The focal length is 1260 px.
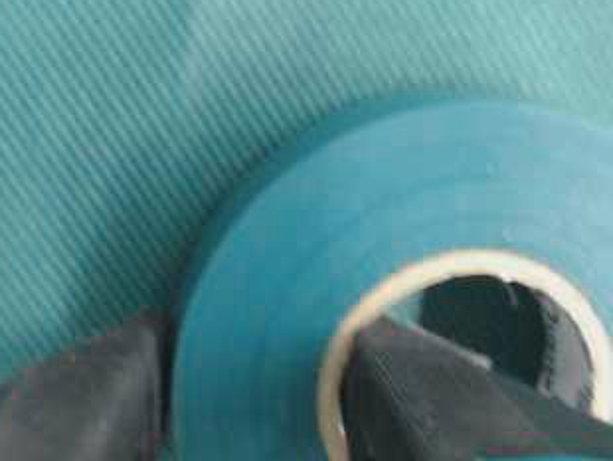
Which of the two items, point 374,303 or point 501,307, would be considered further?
point 501,307

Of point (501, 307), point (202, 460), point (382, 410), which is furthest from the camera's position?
point (501, 307)

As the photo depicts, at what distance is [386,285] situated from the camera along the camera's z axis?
0.483 feet

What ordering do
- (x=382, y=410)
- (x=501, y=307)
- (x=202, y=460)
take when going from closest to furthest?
1. (x=382, y=410)
2. (x=202, y=460)
3. (x=501, y=307)

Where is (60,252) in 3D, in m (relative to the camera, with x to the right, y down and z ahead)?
(-0.031, 0.003, 0.159)

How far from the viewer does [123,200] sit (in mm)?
160

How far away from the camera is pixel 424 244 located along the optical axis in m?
0.15

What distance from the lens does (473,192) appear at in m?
0.15

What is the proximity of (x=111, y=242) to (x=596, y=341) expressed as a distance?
0.200 feet

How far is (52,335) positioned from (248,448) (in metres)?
0.03

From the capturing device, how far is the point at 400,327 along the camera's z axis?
0.501 feet

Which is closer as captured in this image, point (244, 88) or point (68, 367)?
point (68, 367)

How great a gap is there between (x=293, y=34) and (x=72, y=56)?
1.10 inches

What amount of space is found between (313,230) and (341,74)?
0.03 meters

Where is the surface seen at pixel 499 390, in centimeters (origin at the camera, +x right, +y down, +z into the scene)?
(1.9, 1.6, 12.4)

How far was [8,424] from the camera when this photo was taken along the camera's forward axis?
11.3 cm

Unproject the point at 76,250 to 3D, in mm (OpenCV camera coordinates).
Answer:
(-29, 2, 160)

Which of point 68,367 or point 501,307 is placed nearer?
point 68,367

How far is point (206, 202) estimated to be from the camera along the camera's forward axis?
0.533 feet

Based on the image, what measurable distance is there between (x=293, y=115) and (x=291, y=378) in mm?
35

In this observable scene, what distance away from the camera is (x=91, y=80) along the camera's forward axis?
0.16 metres

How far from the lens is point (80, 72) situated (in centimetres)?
15.5

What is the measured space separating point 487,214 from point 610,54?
0.121 feet
